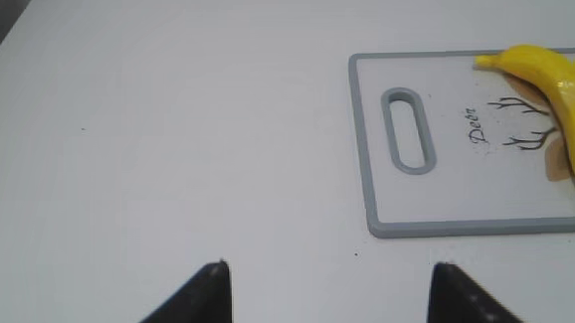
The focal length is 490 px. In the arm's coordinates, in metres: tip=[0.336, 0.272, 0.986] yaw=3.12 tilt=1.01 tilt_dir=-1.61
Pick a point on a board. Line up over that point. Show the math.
Board: pixel (370, 175)
Spot straight below the gripper: below the picture
Gap right in the picture ~ 0.046 m
Gap up in the picture ~ 0.210 m
Picture right, in the arm's axes = (cos(yaw), sin(yaw)) = (cos(3.12), sin(3.12)) = (-1.000, 0.022)
Picture up, in the arm's axes = (-sin(yaw), cos(yaw)) = (-0.022, -1.000)
Move = gap right * picture right + gap up * picture up = 0.046 * (-1.000, 0.022) + 0.210 * (-0.022, -1.000) = (-0.051, -0.209) m
Target = tip + move = (0.336, 0.272) + (-0.051, -0.209) = (0.285, 0.063) m
Distance to move = sqrt((-0.051)**2 + (-0.209)**2) = 0.215 m
Already lined up (within 0.02 m)? 0.215 >= 0.02, so no
